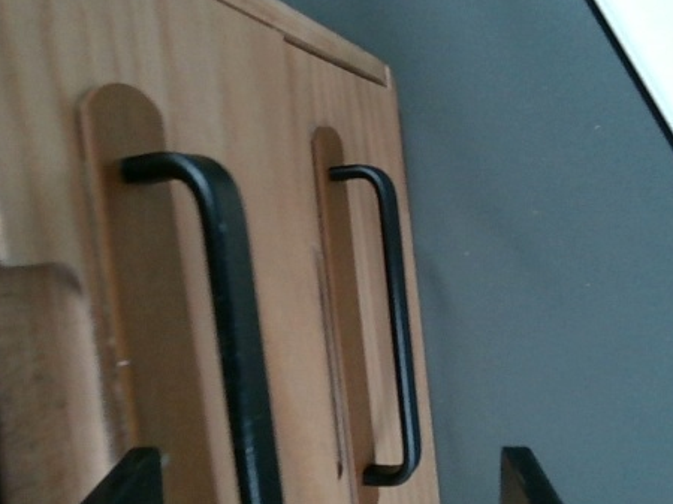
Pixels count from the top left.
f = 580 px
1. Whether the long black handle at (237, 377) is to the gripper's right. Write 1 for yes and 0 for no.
0
